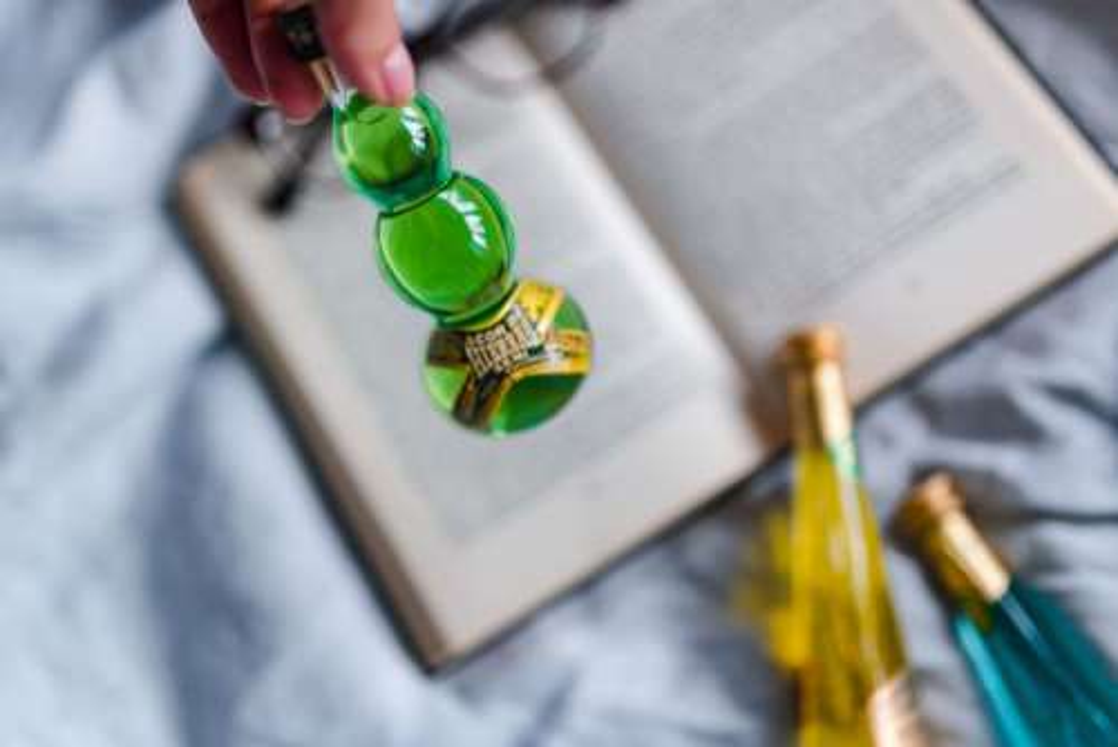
Input: Determine whether the gold bottle cap @ (951, 540) is wider than 40 mm.
[A] No [B] Yes
Output: [A]
Input: How far is the gold bottle cap @ (951, 540) from me, looking through this camera?
[A] 1987 mm [B] 656 mm [C] 1141 mm
Output: [B]
Input: Determine the length of the gold bottle cap @ (951, 540).
[A] 45 mm [B] 99 mm
Output: [A]
